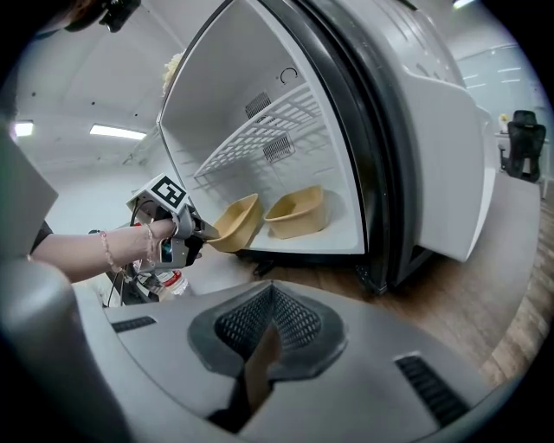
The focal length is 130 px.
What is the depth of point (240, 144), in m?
0.252
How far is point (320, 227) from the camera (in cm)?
21.7
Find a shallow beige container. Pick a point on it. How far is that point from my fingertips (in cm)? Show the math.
Where the fingertips would meet: pixel (266, 278), depth ~ 10.7 cm
Shallow beige container: pixel (299, 215), depth ~ 20.7 cm
Ahead = object depth - fingertip depth = 20.7 - 10.7 = 10.0 cm
Right of the fingertips ~ 4.5 cm
Down from the fingertips ~ -5.7 cm
Straight-line distance = sqrt(ahead**2 + right**2 + down**2) = sqrt(10.0**2 + 4.5**2 + (-5.7)**2) = 12.4 cm
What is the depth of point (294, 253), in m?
0.215
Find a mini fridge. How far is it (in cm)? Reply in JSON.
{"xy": [325, 110], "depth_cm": 9.9}
